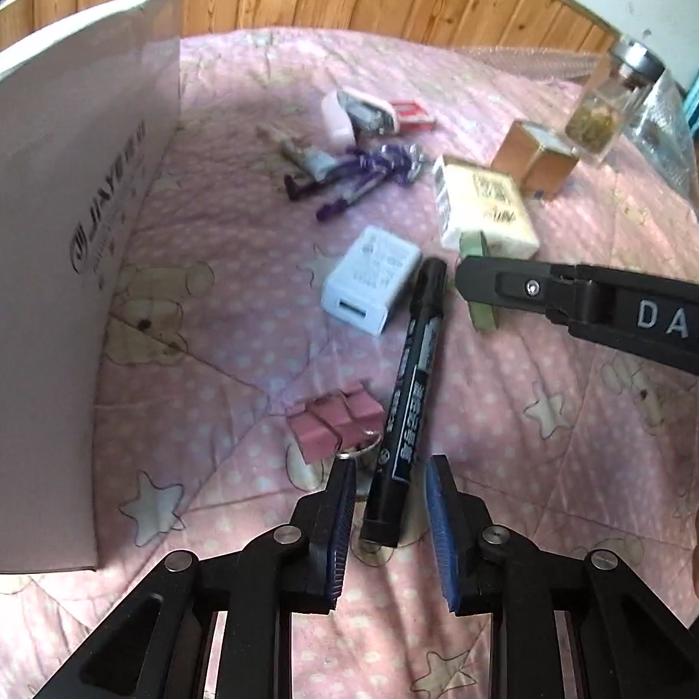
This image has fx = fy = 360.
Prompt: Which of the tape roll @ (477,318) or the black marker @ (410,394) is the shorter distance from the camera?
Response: the black marker

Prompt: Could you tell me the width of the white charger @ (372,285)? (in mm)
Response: approx. 30 mm

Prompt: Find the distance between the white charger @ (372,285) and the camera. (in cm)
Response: approx. 14.5 cm

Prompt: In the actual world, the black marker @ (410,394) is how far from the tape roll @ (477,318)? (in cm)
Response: approx. 5.7 cm

